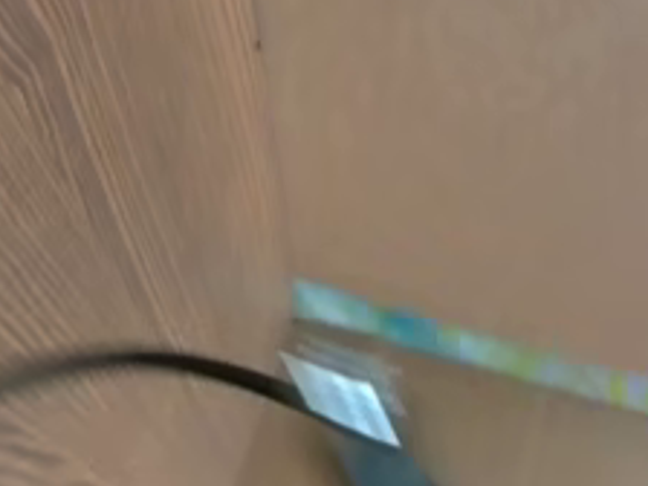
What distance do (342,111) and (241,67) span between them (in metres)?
0.097

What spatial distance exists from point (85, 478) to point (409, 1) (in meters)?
0.271

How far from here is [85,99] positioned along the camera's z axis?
1.023 ft

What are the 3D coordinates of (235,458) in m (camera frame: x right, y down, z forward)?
(-0.075, 0.180, 0.786)

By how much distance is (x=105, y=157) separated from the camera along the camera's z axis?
0.342 metres

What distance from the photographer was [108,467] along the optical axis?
44.0 centimetres

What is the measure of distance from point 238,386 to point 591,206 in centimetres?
27.5

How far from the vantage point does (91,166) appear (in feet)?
1.086

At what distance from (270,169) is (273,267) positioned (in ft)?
0.389

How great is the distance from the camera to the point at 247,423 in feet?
2.650

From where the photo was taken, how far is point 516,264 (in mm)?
707

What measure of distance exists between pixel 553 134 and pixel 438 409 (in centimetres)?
38.9

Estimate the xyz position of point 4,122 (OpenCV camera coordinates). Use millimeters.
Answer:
(-91, -35, 260)

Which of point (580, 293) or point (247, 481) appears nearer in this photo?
point (580, 293)

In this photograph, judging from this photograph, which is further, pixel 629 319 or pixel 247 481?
pixel 247 481

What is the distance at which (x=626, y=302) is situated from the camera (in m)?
0.717

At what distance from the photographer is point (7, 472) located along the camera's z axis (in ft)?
1.052

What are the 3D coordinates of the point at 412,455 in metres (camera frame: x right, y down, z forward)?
(0.073, 0.188, 0.863)

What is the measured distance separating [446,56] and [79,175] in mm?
243

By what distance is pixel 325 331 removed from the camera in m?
0.902
